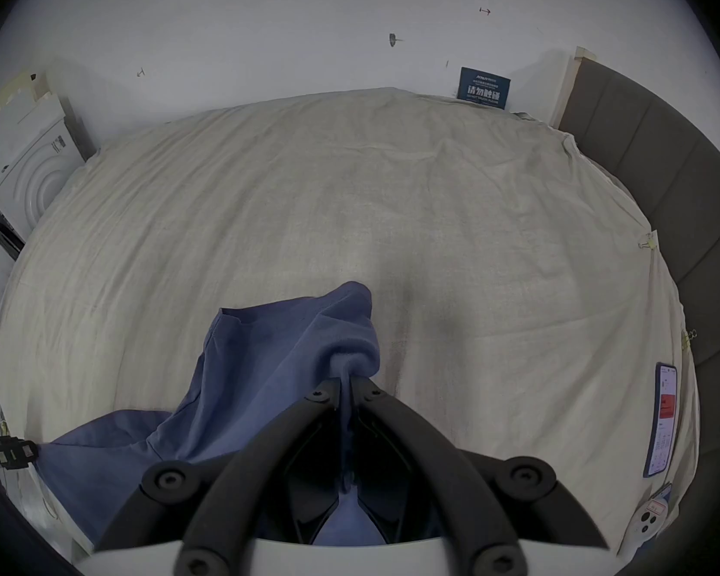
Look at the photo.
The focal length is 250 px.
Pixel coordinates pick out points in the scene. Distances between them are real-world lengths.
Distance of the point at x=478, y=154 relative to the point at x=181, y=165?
~57.9 centimetres
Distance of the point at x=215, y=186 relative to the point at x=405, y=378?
~37.7 centimetres
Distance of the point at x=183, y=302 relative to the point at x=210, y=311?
~4.1 centimetres
